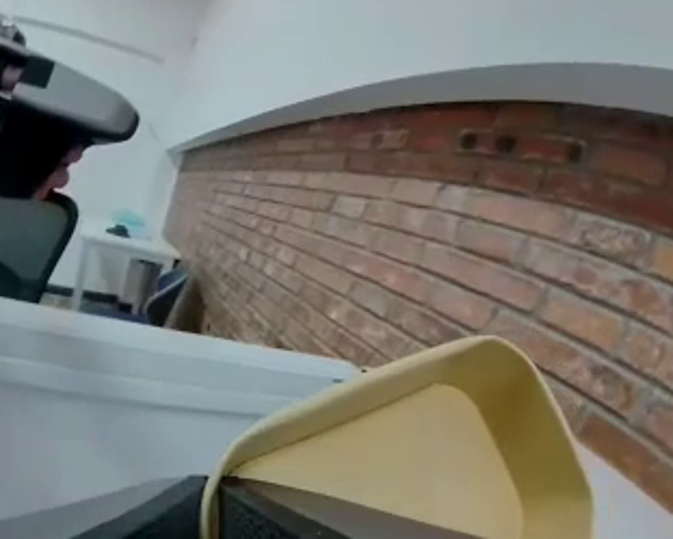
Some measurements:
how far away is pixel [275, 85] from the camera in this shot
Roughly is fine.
Around 3 feet.
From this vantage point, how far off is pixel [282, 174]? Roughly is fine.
Around 4 feet.
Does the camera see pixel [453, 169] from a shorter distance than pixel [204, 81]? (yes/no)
Yes.
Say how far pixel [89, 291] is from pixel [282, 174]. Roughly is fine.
Around 8 feet.
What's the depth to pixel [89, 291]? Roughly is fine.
Around 8 feet.
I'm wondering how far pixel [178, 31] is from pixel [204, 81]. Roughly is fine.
Around 4 feet.
